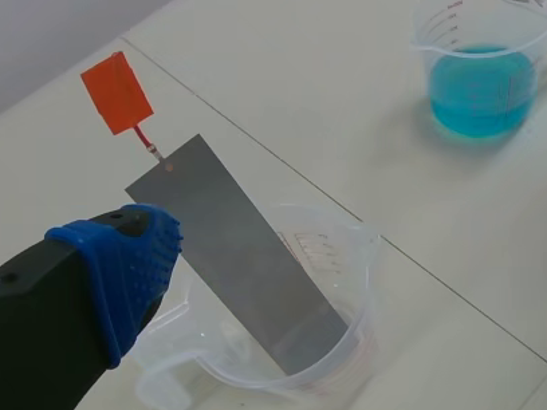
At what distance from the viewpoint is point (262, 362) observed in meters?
0.302

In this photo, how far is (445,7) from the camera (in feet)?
1.238

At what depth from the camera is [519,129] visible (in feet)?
1.175

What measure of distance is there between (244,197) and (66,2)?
0.526m

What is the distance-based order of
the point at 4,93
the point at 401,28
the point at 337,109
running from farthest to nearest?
the point at 4,93
the point at 401,28
the point at 337,109

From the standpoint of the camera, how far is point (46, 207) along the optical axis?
0.445m

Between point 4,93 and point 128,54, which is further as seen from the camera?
point 4,93

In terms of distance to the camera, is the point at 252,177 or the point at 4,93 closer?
the point at 252,177

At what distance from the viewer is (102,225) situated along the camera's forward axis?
97 mm

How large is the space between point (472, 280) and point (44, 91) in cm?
44.9

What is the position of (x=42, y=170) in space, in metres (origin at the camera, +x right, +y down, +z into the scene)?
(-0.197, -0.029, 0.473)

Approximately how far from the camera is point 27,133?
1.683ft

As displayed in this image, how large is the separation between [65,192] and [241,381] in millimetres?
251

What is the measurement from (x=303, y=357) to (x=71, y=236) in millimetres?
223

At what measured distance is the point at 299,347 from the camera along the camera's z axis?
292 mm

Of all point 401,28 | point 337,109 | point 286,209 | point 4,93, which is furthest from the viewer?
point 4,93

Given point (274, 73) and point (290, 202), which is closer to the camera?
point (290, 202)

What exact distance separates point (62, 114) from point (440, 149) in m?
0.351

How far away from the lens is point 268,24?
0.511 metres

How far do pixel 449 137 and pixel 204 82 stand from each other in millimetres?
228

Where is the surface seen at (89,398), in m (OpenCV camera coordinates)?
(-0.112, 0.119, 0.331)

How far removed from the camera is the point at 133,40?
21.87 inches

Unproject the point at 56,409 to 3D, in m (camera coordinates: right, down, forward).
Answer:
(-0.034, 0.032, 0.086)
